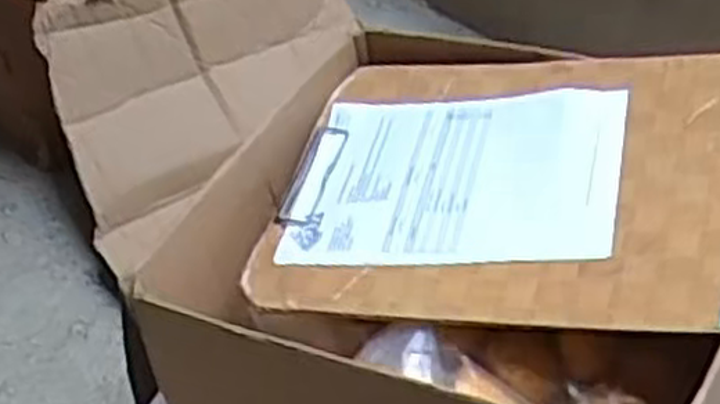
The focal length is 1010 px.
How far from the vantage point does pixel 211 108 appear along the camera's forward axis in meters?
0.945

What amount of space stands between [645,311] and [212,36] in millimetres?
556

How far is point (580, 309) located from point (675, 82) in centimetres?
20.0

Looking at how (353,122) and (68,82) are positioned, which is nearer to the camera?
(353,122)

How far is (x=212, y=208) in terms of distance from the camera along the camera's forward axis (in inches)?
25.13

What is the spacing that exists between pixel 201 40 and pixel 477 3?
41.7 centimetres

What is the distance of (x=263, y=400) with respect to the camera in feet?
1.869

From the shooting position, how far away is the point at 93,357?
82.3cm

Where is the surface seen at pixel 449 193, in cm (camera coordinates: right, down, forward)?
(5.7, -0.6, 65.2)

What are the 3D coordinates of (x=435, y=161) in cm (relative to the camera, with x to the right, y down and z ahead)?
(5.0, -2.7, 67.2)

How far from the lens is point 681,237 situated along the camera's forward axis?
560 mm

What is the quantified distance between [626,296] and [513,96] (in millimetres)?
199

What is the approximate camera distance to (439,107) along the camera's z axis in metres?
0.709

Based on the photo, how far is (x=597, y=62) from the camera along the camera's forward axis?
695mm

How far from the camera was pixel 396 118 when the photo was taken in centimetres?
72.1

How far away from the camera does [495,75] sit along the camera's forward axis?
71.6 centimetres

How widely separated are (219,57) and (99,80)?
0.393ft

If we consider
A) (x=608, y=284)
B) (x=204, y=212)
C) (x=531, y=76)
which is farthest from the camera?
(x=531, y=76)

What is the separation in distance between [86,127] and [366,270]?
14.48 inches

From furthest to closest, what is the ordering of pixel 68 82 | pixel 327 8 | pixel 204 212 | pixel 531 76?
1. pixel 327 8
2. pixel 68 82
3. pixel 531 76
4. pixel 204 212

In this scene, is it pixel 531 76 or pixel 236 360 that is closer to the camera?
pixel 236 360

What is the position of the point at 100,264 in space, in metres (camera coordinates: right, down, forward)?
(-0.229, 0.055, 0.891)

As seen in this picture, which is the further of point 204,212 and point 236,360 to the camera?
point 204,212
